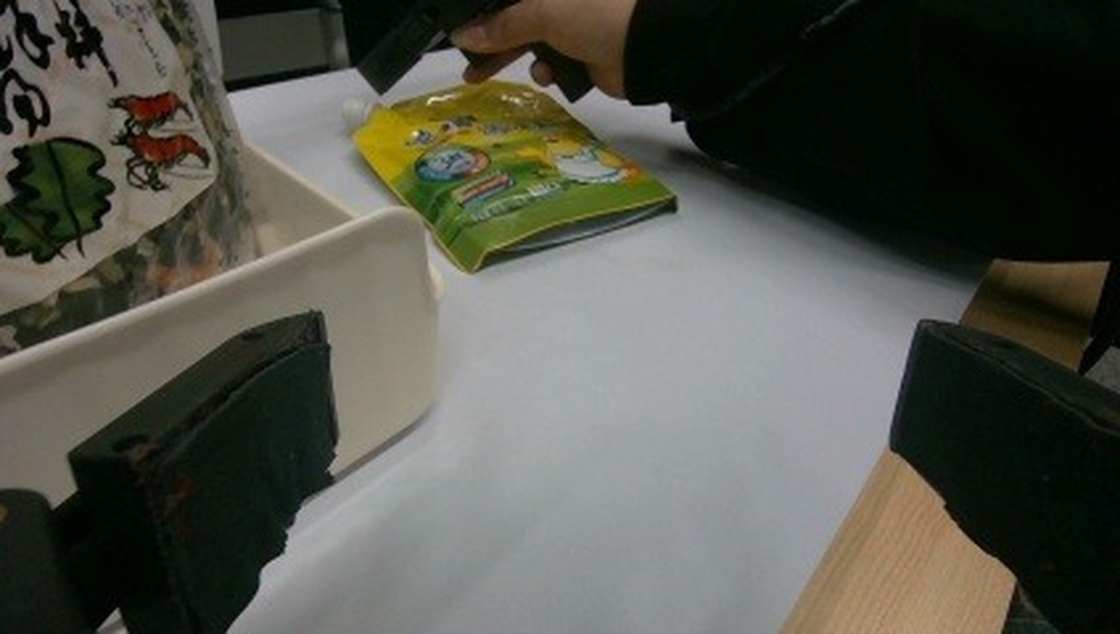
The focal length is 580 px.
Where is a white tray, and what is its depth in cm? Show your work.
Location: (344, 268)
Endpoints: (70, 333), (438, 295)
Size in the image = √((438 - 70)² + (333 - 295)²) = 370 px
Actual size ≈ 8.5 cm
Distance = focal length × actual size / size in the image = 580 × 8.5 / 370 = 13.3 cm
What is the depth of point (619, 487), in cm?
19.0
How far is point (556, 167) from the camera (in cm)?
32.4
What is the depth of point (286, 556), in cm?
16.3
